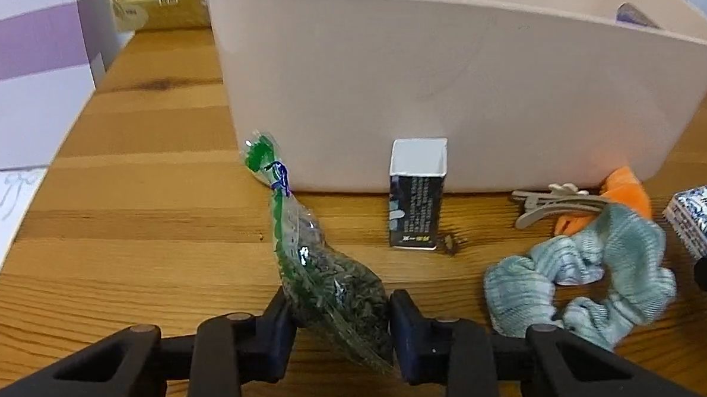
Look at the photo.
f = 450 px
> Assuming x increases rightward, does the large beige bin @ <463, 54> have a smaller x-coordinate than the image's centre pixel?
No.
> If you faced the camera, which of your ears, right or left, would be farther from the hair clip?
Right.
> Should someone behind the camera, looking the same way, grab the green scrunchie with their left or right hand to avoid reaching across their body?
Right.
